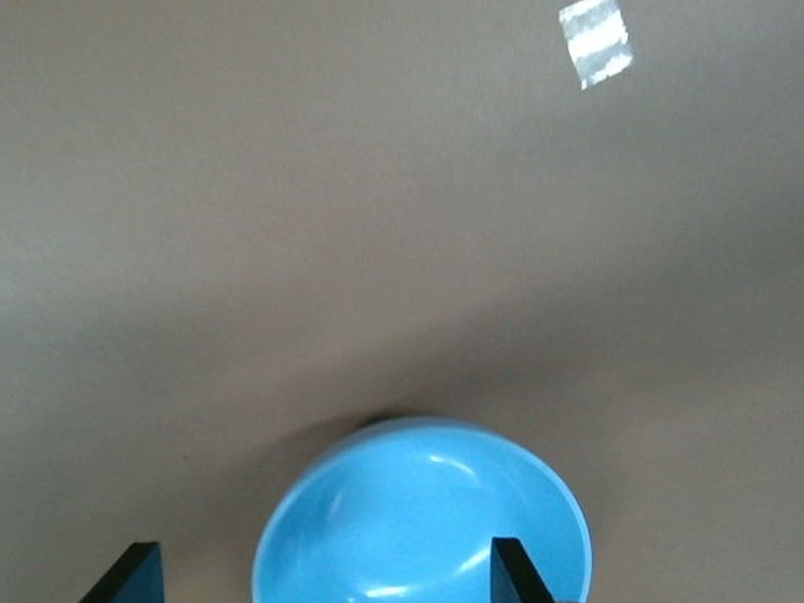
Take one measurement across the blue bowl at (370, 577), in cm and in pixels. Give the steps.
Actual span ≈ 12.9 cm
Opposite edges: (258, 547), (589, 547)
Span in the image = 589 - 258 = 331 px
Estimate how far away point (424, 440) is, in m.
0.246
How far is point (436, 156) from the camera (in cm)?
22.9
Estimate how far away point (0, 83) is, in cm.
21.0
